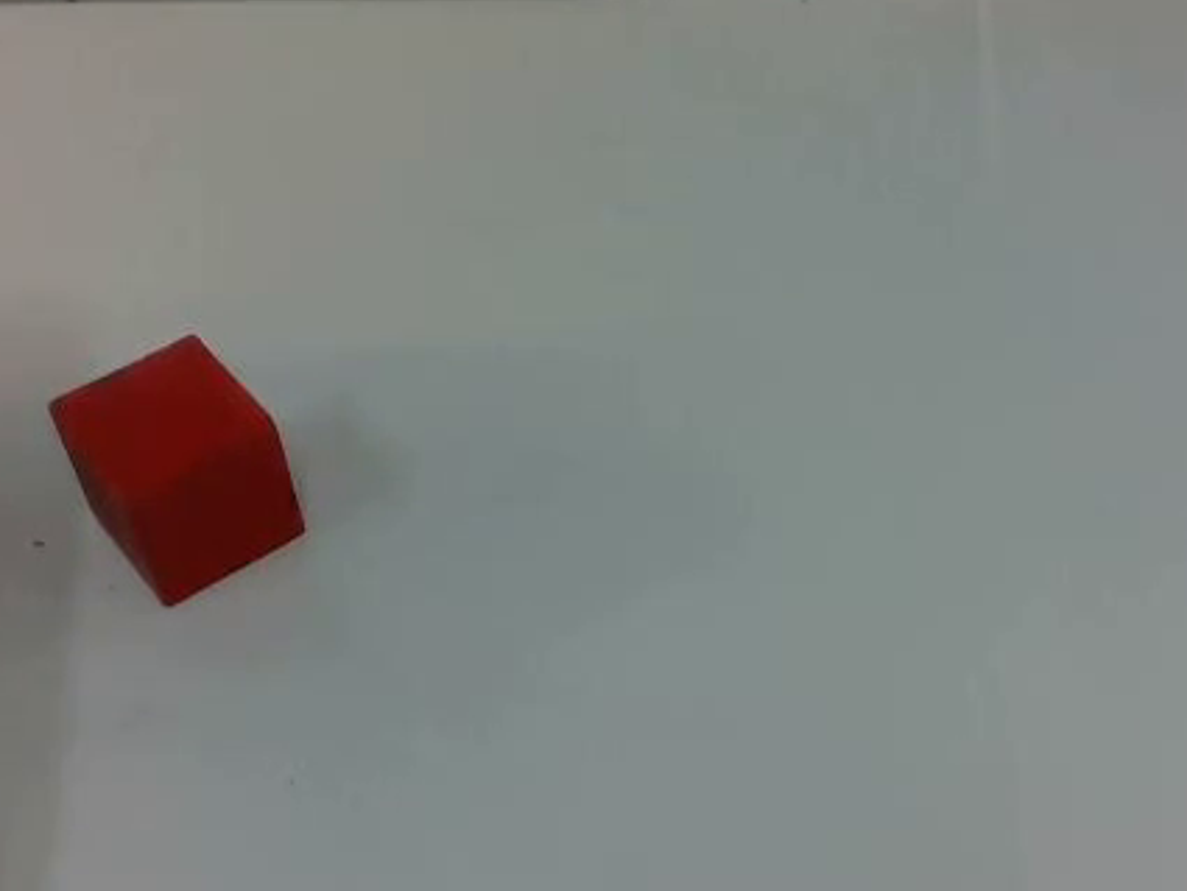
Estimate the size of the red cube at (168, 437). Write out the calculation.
Actual size ≈ 6.7 cm
Edge pixels: (132, 363), (234, 568)
Size in the image = √((234 − 132)² + (568 − 363)²) = 229 px
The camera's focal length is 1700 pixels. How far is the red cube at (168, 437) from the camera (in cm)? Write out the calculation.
Distance from the camera = focal length × actual size / size in the image = 1700 × 6.7 / 229 = 49.7 cm
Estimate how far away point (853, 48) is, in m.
0.688
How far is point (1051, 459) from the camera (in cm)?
53.8
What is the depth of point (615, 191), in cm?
63.6
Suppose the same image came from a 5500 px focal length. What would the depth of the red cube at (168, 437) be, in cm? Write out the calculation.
Distance from the camera = focal length × actual size / size in the image = 5500 × 6.7 / 229 = 160.9 cm
